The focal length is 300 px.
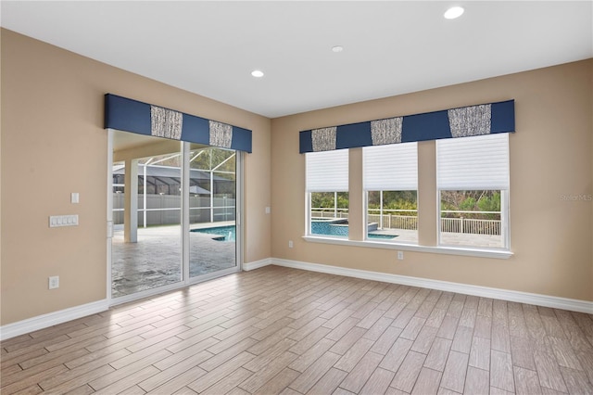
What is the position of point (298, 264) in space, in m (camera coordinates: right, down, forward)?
(0.04, 1.29, 5.80)

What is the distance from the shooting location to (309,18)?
272 cm

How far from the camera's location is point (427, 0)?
2.48 m

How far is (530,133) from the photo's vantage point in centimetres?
385

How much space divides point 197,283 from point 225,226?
1140 millimetres

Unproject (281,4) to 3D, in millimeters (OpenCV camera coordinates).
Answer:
(-128, -1614, 2521)

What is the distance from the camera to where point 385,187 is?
493cm

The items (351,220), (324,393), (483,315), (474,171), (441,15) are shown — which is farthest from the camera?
(351,220)

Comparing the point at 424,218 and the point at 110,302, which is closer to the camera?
the point at 110,302

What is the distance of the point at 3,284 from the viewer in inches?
113

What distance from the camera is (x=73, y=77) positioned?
133 inches

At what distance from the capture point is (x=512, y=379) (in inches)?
89.5

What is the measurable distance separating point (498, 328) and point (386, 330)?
1168 millimetres

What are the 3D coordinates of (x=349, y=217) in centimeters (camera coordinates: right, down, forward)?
(93, 35, 529)

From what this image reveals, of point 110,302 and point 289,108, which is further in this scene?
point 289,108

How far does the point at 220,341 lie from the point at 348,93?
3.83m

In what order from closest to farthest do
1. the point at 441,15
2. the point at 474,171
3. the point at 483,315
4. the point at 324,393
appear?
the point at 324,393 < the point at 441,15 < the point at 483,315 < the point at 474,171

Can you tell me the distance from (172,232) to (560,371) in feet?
15.1

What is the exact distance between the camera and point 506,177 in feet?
13.2

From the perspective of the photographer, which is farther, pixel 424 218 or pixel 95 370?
pixel 424 218

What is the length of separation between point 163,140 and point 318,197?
283 cm

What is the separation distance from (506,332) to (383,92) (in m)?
3.48

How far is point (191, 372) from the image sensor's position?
2357 millimetres
